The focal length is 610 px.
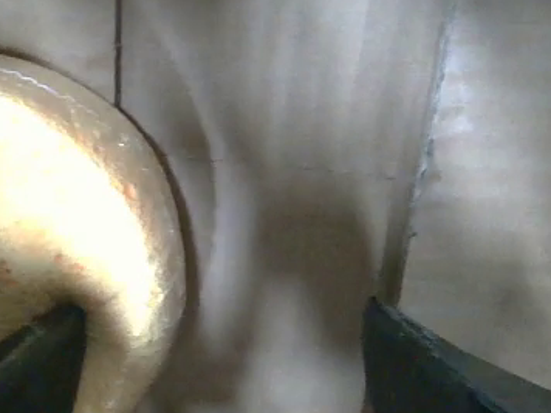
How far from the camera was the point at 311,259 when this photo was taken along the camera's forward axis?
0.176 meters

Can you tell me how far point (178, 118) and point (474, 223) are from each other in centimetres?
8.5

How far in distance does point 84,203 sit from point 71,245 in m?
0.011

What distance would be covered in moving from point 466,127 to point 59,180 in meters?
0.102

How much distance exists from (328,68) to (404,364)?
0.075 m

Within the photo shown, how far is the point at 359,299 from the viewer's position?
18.1cm

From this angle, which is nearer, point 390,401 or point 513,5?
point 390,401

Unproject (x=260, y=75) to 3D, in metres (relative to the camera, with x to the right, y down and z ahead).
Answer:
(-0.004, -0.033, 0.156)

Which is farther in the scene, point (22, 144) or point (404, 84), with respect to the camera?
point (404, 84)

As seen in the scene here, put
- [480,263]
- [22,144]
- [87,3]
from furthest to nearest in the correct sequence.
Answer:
[480,263] → [87,3] → [22,144]

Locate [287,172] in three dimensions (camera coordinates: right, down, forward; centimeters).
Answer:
(0.3, -0.9, 16.6)

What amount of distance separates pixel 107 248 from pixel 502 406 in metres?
0.085

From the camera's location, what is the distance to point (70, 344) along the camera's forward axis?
0.430ft

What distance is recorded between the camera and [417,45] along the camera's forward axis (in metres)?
0.153

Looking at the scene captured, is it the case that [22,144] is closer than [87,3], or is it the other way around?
[22,144]

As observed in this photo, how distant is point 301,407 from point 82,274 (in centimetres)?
9.7

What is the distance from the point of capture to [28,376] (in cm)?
10.5

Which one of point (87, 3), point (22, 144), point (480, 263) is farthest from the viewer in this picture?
point (480, 263)

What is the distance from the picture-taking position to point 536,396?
0.091m

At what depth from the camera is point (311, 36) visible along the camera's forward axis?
0.152m

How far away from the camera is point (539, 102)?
6.26 inches

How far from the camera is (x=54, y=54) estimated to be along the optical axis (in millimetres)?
152

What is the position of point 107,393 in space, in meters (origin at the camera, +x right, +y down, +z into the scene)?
(-0.042, 0.047, 0.148)
